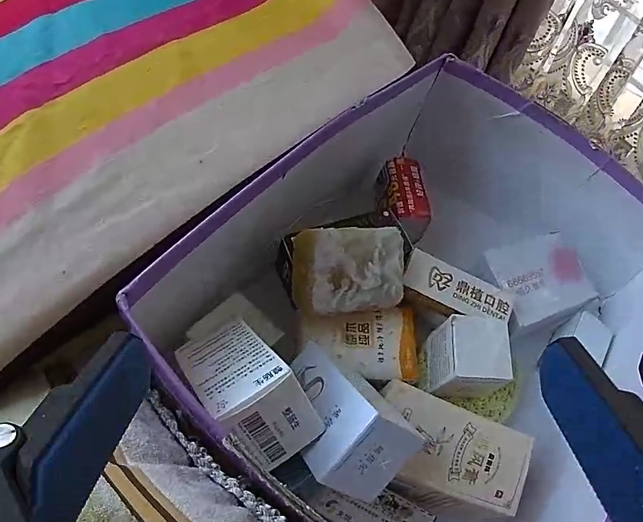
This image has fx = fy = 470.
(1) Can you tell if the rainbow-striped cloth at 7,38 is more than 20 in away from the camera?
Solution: no
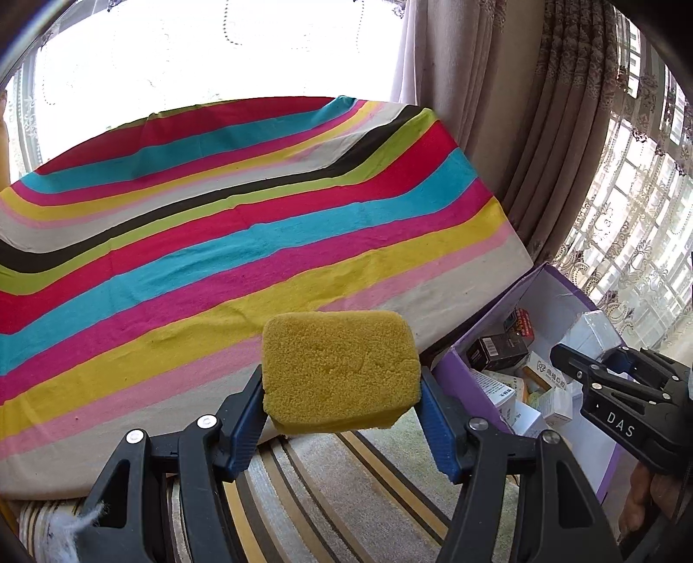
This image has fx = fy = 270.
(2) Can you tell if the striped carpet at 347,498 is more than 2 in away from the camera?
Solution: yes
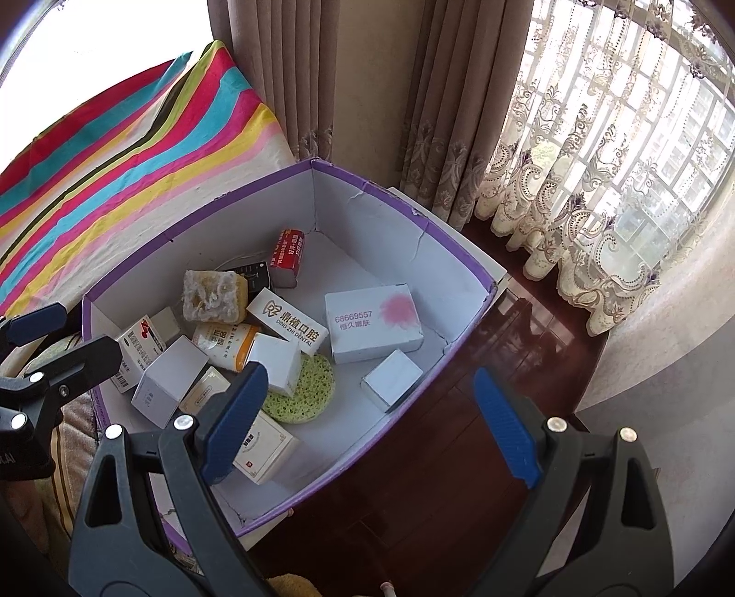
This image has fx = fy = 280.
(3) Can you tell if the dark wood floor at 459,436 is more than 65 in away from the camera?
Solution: no
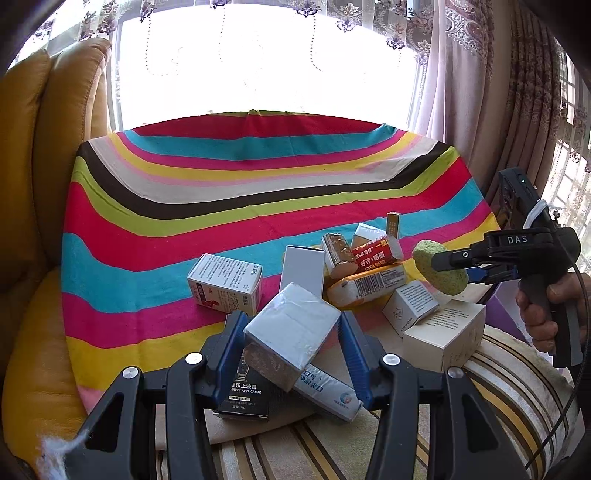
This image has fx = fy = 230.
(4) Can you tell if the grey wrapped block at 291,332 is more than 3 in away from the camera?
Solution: yes
